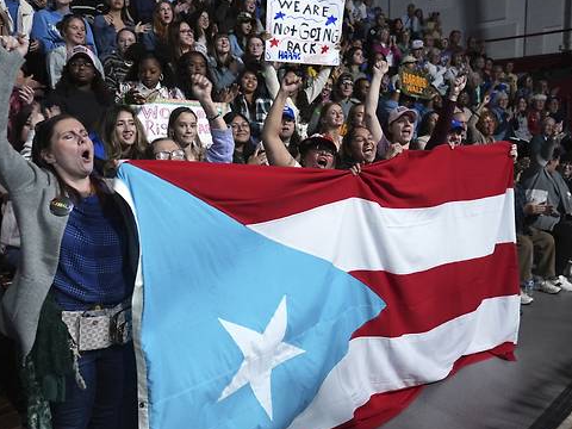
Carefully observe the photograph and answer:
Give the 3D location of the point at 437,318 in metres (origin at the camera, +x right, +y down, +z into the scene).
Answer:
(0.84, 0.58, 3.01)

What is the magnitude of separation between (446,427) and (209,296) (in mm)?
1446

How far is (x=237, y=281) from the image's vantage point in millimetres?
2113

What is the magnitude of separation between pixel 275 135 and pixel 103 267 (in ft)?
4.43

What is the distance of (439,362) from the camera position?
3.07m

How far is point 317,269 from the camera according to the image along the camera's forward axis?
2414mm

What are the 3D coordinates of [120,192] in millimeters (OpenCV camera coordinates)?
(-554, -73, 1833)

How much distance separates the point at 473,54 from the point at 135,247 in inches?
453

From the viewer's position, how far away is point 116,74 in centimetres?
431

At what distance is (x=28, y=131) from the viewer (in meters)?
3.23

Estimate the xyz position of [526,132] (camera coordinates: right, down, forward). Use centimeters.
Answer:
(442, -150, 1008)

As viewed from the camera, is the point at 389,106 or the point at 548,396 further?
the point at 389,106

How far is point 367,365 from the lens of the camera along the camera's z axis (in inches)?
106

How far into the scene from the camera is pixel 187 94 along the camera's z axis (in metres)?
4.31

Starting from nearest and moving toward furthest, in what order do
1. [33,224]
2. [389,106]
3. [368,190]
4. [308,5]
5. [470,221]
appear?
[33,224] < [368,190] < [470,221] < [308,5] < [389,106]

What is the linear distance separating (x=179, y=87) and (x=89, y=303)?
2.82m

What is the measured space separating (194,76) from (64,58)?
1.53 metres

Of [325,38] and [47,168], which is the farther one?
[325,38]

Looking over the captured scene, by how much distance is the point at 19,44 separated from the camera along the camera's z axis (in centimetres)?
177

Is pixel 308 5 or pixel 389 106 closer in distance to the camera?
pixel 308 5

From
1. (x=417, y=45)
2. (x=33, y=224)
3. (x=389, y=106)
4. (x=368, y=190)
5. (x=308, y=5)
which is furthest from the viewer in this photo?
(x=417, y=45)

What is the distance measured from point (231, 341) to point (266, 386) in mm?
271

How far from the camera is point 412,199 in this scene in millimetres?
2914
